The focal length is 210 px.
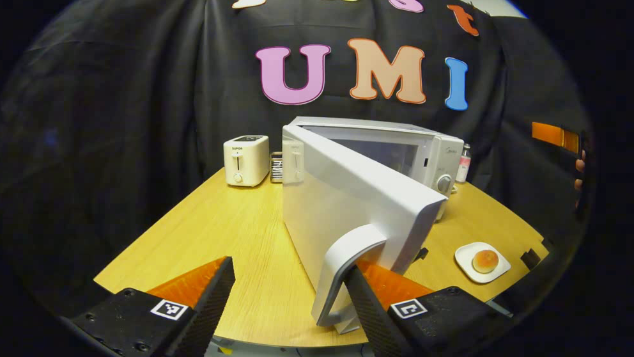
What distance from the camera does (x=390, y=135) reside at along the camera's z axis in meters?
0.419

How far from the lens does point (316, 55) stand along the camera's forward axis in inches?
27.97

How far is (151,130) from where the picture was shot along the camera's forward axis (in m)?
0.550

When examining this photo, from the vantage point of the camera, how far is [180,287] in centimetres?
7.8

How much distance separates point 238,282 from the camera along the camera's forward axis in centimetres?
28.8

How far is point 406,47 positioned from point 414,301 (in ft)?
3.316

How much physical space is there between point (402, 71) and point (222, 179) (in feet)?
3.023

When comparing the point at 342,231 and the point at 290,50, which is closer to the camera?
the point at 342,231

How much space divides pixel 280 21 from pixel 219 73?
1.317 ft

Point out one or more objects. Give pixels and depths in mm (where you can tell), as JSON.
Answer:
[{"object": "toaster", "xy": [247, 158], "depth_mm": 627}, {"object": "wooden table", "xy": [238, 238], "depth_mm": 409}, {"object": "microwave door", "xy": [353, 205], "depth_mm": 166}, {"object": "white plate", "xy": [464, 257]}]

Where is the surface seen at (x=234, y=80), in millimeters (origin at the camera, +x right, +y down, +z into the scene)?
(-354, -500, 761)

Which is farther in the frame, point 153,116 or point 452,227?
point 153,116

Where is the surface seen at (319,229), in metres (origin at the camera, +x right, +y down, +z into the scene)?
(0.005, 0.071, 0.245)

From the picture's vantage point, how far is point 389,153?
522 millimetres

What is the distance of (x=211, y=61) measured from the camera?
709mm

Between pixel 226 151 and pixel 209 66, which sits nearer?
pixel 226 151

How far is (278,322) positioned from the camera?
0.222m

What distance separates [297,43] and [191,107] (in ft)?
1.925
